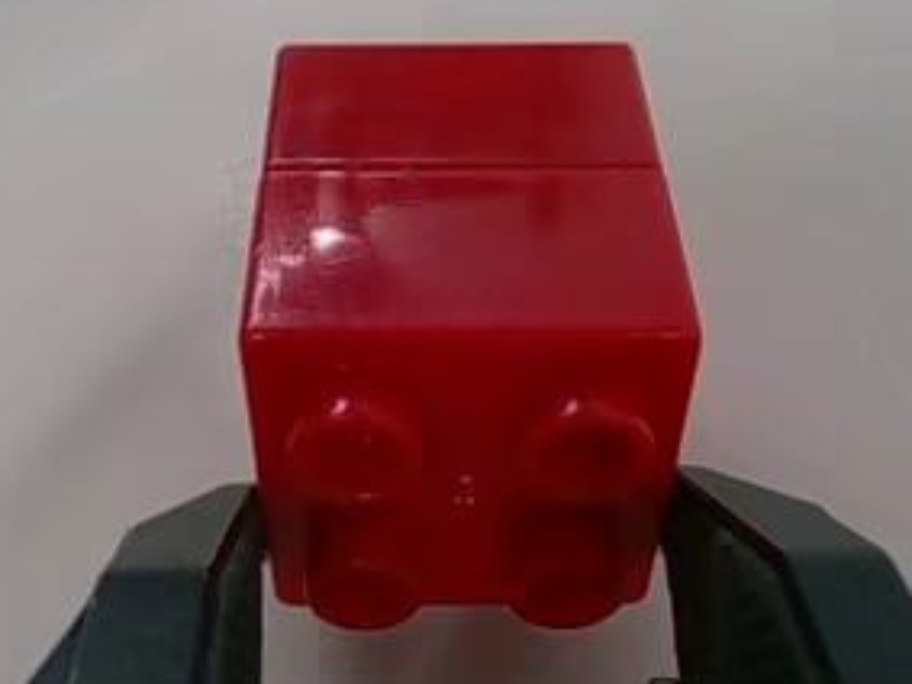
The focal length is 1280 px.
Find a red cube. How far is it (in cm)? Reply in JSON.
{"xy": [472, 327], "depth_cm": 8.8}
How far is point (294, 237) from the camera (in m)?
0.096
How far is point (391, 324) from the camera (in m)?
0.088
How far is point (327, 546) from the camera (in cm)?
9.8
